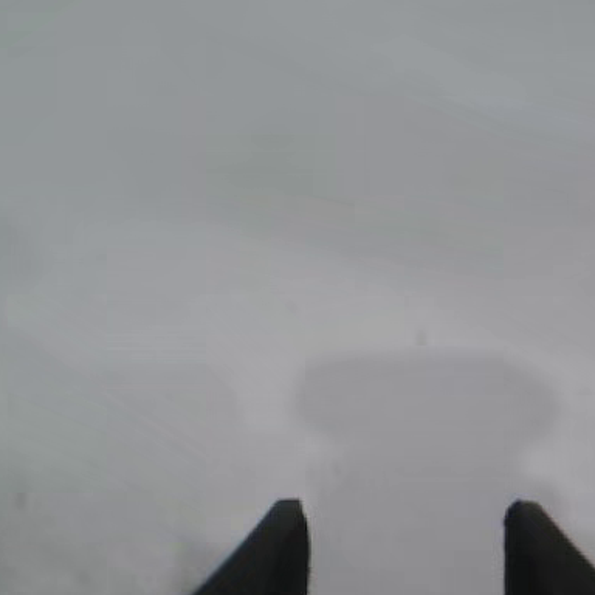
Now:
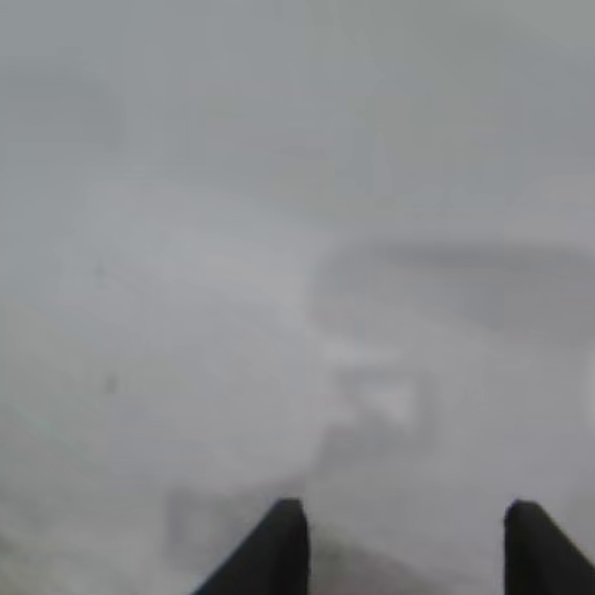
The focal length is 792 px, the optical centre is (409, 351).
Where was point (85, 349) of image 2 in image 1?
[4, 465]
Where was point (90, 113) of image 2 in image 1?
[7, 274]
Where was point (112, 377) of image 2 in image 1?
[27, 487]
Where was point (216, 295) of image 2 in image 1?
[114, 412]
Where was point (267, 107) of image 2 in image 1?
[152, 261]
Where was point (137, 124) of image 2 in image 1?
[46, 280]
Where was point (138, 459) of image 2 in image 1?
[51, 555]
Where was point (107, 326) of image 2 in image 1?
[23, 444]
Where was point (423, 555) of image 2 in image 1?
out of view
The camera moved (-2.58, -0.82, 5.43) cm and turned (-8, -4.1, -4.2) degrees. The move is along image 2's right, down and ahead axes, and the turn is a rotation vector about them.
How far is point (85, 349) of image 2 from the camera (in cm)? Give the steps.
Same point in image 1: (4, 465)
Lens distortion: small
Corrected for the turn = (4, 465) rotated by (8, 4.1, 4.2) degrees = (73, 325)
Shift in y = 325 − 349 = -24 px
Pixels from centre = 325 − 351 = -26 px
Depth = (focal length × move down − pixels from centre × move ahead) ÷ shift = (792 × (-0.82) − (-26) × 5.43) ÷ (-24) = (-649.44 − (-141.18)) ÷ (-24) = -508.26 ÷ (-24) = 21.2 cm
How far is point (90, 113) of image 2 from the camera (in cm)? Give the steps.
Same point in image 1: (7, 274)
Lens distortion: small
Corrected for the turn = (7, 274) rotated by (8, 4.1, 4.2) degrees = (77, 137)
Shift in y = 137 − 113 = 24 px
Pixels from centre = 137 − 351 = -214 px
Depth = (focal length × move down − pixels from centre × move ahead) ÷ shift = (792 × (-0.82) − (-214) × 5.43) ÷ 24 = (-649.44 − (-1162.02)) ÷ 24 = 512.58 ÷ 24 = 21.4 cm
